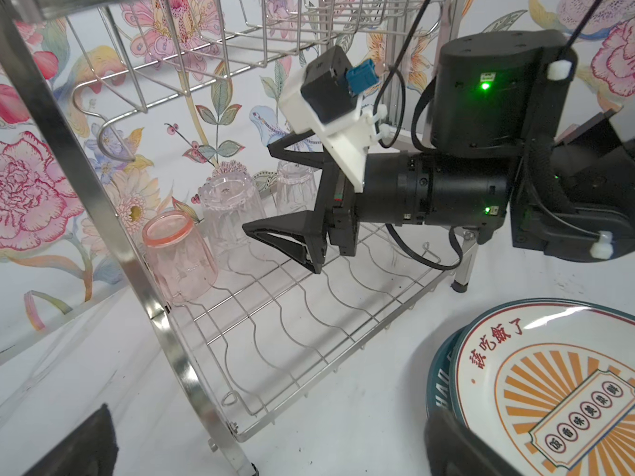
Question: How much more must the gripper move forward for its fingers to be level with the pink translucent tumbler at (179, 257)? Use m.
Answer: ~0.242 metres

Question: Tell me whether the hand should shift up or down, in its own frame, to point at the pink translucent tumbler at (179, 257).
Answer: down

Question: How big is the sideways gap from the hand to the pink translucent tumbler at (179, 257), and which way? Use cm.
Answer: 9.5 centimetres to the left

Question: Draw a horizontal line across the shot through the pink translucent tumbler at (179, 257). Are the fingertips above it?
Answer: no

